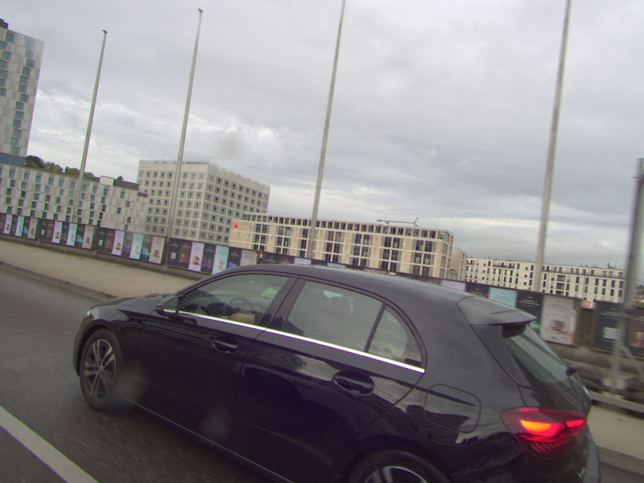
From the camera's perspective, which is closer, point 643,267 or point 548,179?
point 643,267

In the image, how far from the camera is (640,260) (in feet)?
13.7

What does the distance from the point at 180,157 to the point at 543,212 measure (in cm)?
1157

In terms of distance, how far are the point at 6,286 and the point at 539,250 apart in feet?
37.6

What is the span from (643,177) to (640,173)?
0.07m

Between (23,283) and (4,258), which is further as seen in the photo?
(4,258)

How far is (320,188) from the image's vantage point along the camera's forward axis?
11.2 metres

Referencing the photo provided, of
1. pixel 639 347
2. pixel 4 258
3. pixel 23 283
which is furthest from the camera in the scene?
pixel 4 258

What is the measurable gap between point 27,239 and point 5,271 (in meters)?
7.89

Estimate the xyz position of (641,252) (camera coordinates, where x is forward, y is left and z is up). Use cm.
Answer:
(419, -356, -11)

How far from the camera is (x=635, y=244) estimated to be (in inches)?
188

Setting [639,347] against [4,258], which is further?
[4,258]

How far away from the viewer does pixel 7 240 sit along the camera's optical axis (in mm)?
18798

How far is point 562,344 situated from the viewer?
7.31 m

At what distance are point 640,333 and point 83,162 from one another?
1922 centimetres

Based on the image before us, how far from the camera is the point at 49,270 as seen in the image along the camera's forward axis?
1127cm

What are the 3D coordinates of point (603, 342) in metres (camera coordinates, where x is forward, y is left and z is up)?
(6.97, -5.21, -1.79)

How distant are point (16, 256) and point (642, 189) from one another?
54.2ft

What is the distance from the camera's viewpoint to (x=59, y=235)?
16.6m

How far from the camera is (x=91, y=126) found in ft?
56.7

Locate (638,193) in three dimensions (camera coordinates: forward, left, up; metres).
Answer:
(4.71, -3.94, 0.57)

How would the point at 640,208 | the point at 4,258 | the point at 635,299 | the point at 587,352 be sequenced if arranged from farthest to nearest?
the point at 4,258 > the point at 587,352 > the point at 640,208 > the point at 635,299

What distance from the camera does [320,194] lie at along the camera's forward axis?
36.8 feet
